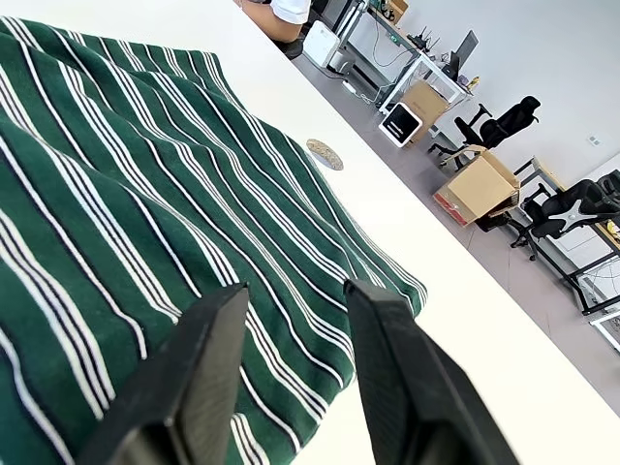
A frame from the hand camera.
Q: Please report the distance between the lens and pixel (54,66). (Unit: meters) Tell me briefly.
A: The depth of pixel (54,66) is 0.168 m.
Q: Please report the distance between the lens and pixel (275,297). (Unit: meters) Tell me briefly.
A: The depth of pixel (275,297) is 0.152 m.
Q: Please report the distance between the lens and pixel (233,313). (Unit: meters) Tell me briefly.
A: The depth of pixel (233,313) is 0.084 m.
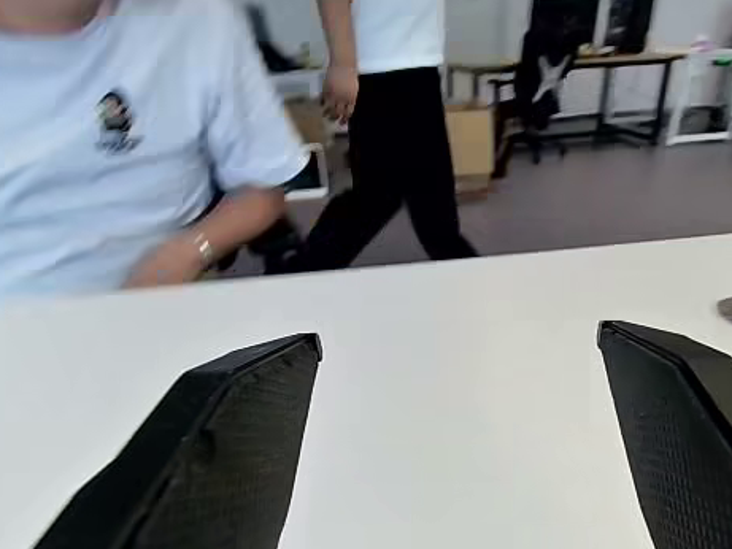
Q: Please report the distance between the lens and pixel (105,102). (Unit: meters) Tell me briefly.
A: The depth of pixel (105,102) is 0.636 m.
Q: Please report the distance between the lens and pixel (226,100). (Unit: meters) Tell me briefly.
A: The depth of pixel (226,100) is 0.707 m.
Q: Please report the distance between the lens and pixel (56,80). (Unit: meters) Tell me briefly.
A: The depth of pixel (56,80) is 0.613 m.
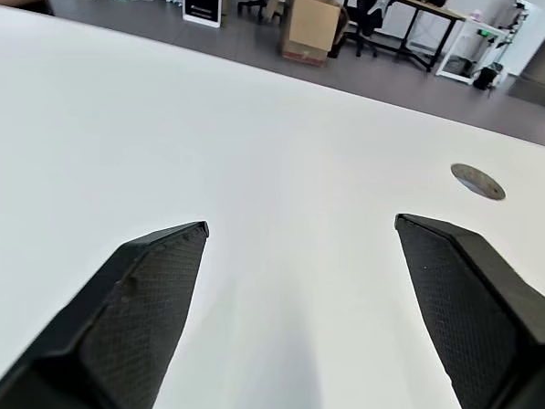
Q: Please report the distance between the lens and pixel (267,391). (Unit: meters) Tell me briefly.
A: The depth of pixel (267,391) is 0.122 m.
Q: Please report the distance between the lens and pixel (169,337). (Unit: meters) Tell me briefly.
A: The depth of pixel (169,337) is 0.074 m.
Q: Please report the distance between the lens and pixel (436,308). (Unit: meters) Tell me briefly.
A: The depth of pixel (436,308) is 0.069 m.
